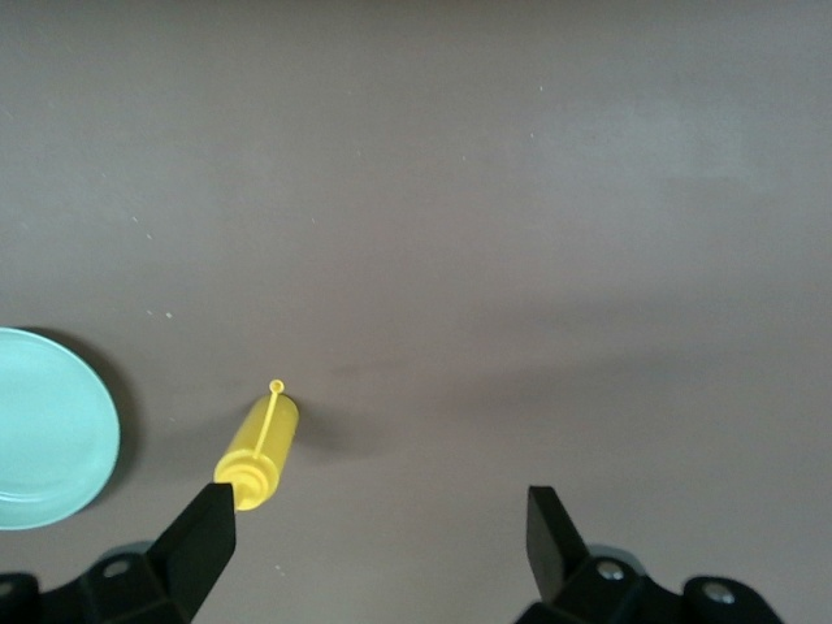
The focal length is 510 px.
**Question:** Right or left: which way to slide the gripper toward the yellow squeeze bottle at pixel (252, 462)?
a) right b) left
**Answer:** b

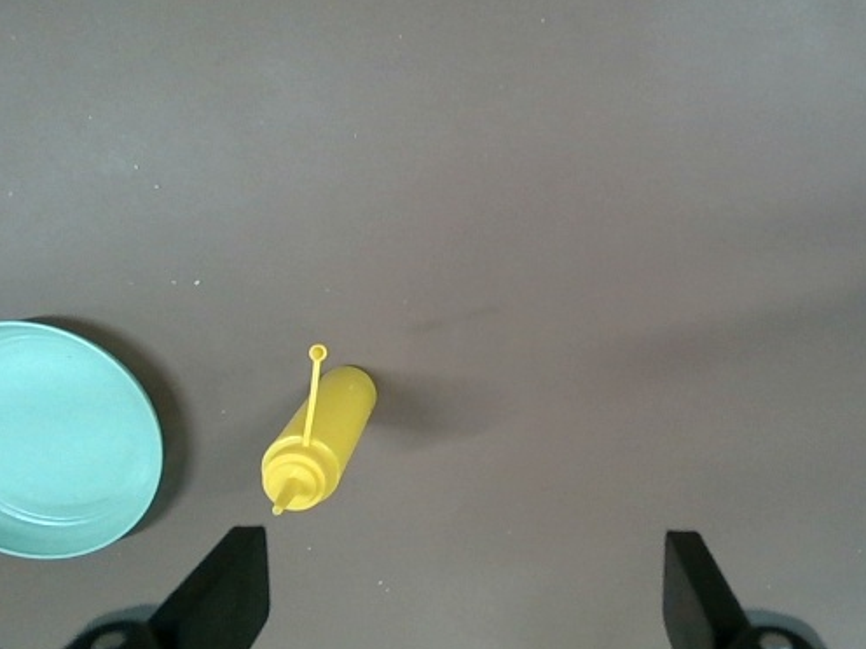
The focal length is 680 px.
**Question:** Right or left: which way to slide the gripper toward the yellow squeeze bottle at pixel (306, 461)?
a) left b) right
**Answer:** a

